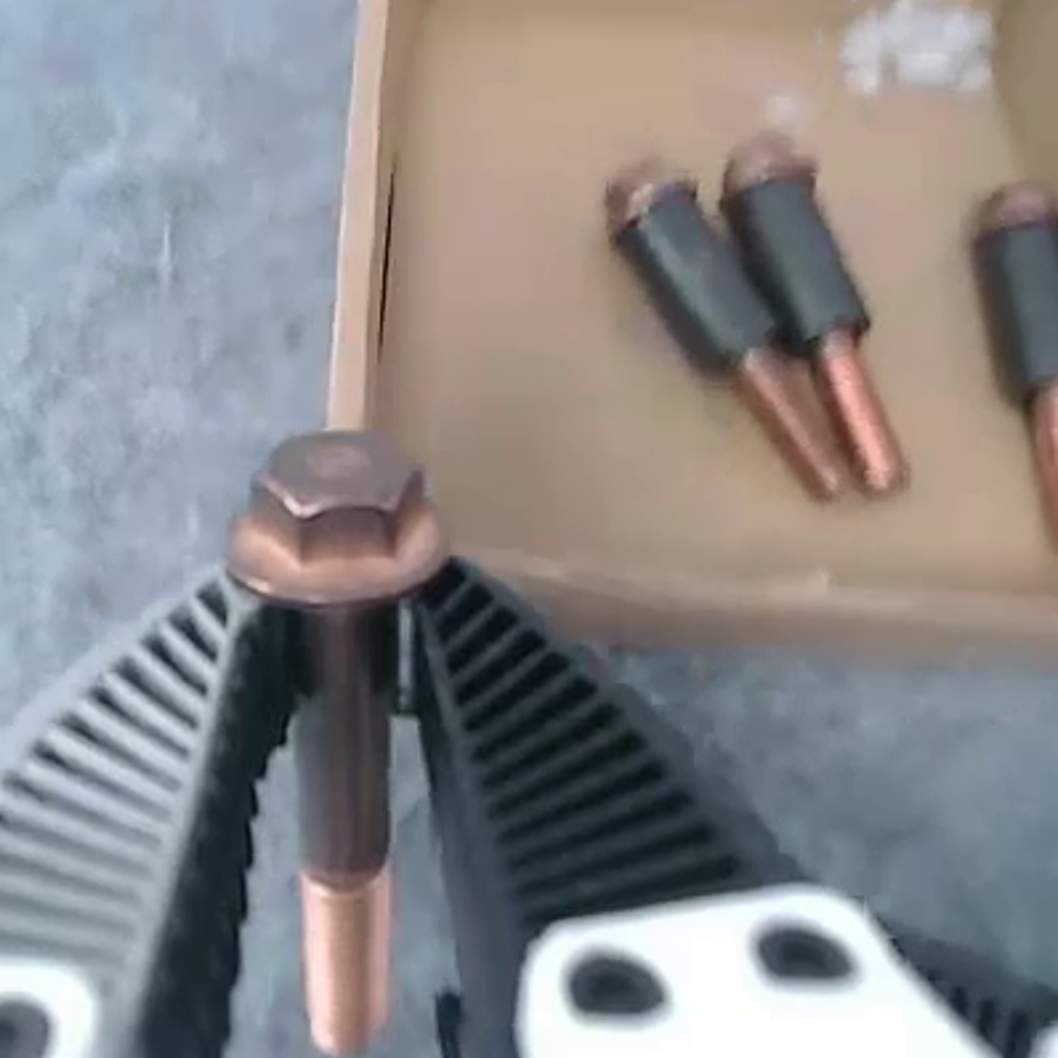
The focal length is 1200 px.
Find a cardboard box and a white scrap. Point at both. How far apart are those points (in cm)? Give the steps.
Cardboard box: at (572, 17), depth ≈ 28.1 cm
White scrap: at (926, 41), depth ≈ 26.9 cm
Difference across the image ≈ 7.8 cm
Depth difference = 28.1 − 26.9 = 1.2 cm
Straight-line distance = √(difference across the image² + depth difference²) = √(7.8² + 1.2²) = 7.9 cm
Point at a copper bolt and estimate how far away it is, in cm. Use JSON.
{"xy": [336, 540], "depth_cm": 10.8}
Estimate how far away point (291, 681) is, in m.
0.115
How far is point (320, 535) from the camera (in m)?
0.108
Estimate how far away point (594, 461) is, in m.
0.229
